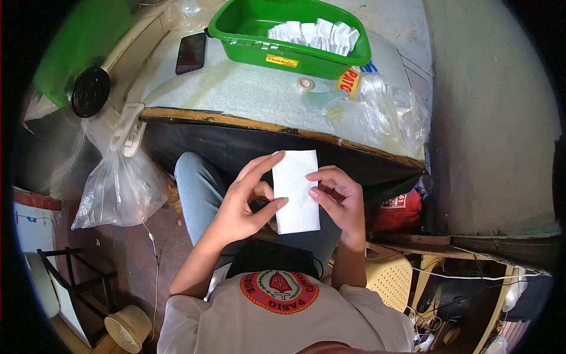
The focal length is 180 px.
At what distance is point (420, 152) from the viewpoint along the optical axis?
432mm

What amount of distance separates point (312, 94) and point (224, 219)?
1.127 feet

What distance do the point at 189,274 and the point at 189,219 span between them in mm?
225

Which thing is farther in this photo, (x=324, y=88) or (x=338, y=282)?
(x=324, y=88)

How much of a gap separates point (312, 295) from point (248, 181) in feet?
0.714

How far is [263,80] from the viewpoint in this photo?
0.388 metres

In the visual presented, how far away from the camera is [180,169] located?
1.496 feet

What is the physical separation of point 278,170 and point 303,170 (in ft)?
0.126

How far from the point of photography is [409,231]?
1.030 m

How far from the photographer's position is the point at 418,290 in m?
0.606

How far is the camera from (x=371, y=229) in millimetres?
1169

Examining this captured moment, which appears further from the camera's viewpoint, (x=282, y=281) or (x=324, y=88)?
(x=324, y=88)

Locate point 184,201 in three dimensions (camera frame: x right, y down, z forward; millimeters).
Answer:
(-306, 57, 452)

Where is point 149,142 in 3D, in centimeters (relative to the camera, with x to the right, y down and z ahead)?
(-46.7, -12.6, 45.1)

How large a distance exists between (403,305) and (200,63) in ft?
3.639

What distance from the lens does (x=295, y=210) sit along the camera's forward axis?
28.1 centimetres

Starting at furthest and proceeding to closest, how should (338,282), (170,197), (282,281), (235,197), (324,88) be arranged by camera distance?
(170,197), (324,88), (338,282), (282,281), (235,197)

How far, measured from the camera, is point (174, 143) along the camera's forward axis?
451mm

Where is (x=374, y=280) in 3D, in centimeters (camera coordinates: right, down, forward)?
(29.3, 34.7, 51.3)

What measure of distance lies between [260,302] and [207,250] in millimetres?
118

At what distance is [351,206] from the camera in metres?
0.272

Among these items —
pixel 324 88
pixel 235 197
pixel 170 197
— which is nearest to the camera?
pixel 235 197
